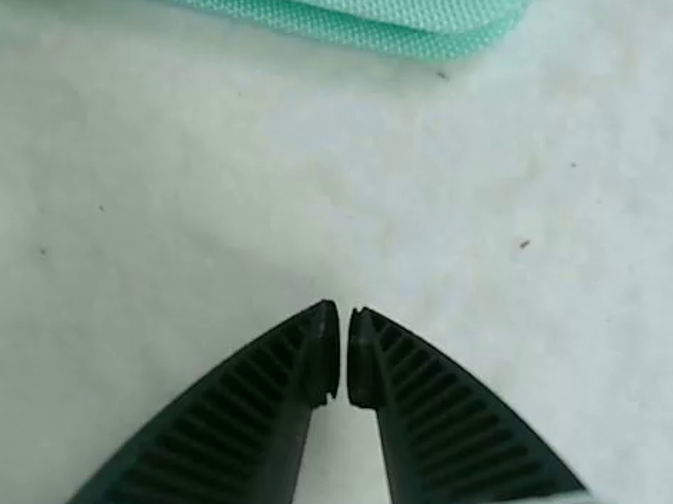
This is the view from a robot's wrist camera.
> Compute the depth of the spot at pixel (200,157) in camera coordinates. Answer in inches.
6.4 in
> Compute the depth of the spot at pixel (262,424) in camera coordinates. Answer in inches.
4.0 in
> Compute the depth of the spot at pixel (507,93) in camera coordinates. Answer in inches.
6.3 in
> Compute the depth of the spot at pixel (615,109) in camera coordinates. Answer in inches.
6.2 in
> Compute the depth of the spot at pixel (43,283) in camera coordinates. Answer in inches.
6.3 in
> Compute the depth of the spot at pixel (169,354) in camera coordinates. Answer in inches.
6.2 in
